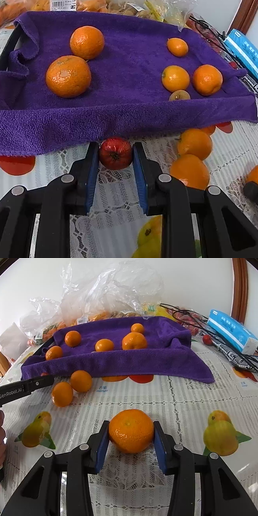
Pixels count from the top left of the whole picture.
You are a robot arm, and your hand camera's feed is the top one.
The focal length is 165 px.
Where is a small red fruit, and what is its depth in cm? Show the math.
Location: (116, 152)
Endpoints: (114, 137), (116, 170)
Size in the image = √((116 − 114)² + (170 − 137)²) = 33 px
Actual size ≈ 2.3 cm
Depth = focal length × actual size / size in the image = 165 × 2.3 / 33 = 11.5 cm
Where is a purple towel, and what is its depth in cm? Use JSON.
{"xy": [118, 117], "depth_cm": 12.0}
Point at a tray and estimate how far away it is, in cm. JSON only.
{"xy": [6, 53], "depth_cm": 14.5}
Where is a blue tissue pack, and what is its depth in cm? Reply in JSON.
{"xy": [248, 54], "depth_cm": 31.4}
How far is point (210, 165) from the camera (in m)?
0.145
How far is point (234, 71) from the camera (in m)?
0.220
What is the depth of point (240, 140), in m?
0.177
